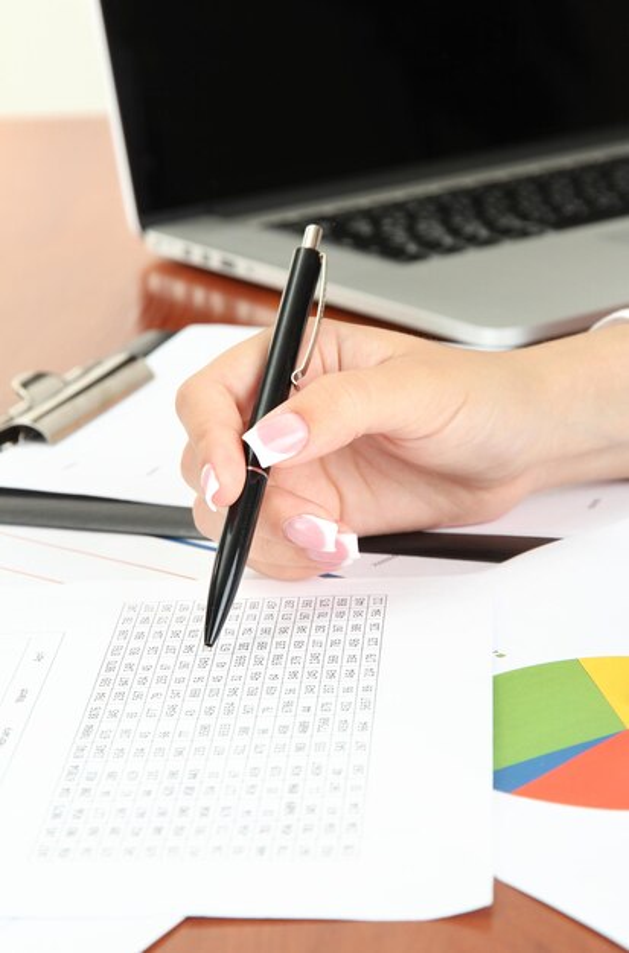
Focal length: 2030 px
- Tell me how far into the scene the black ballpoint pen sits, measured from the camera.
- Approx. 24.0 in
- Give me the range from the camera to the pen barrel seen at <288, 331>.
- Approx. 24.4 in
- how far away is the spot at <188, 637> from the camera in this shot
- Approx. 23.1 in
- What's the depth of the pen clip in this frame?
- Approx. 24.7 in
